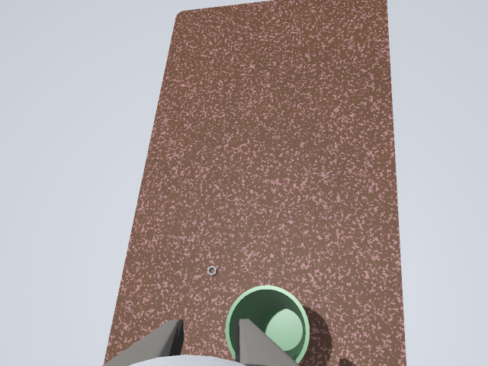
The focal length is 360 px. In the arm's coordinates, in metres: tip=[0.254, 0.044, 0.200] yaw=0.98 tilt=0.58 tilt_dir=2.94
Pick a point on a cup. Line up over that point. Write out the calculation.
Cup: at (272, 319)
Spot straight below the gripper: (287, 328)
Gap right in the picture ≈ -0.015 m
Gap up in the picture ≈ 0.009 m
Picture right, in the arm's axes = (cos(yaw), sin(yaw)) = (cos(0.98), sin(0.98)) = (0.557, 0.830)
Picture up, in the arm's axes = (-sin(yaw), cos(yaw)) = (-0.830, 0.557)
Move = gap right × picture right + gap up × picture up = -0.015 × (0.557, 0.830) + 0.009 × (-0.830, 0.557) = (-0.016, -0.007) m
New position = tip + move = (0.254, 0.044) + (-0.016, -0.007) = (0.238, 0.037) m
Distance to move = √((-0.016)² + (-0.007)²) = 0.017 m
Lined up to begin with (within 0.02 m)? 0.017 < 0.02, so yes
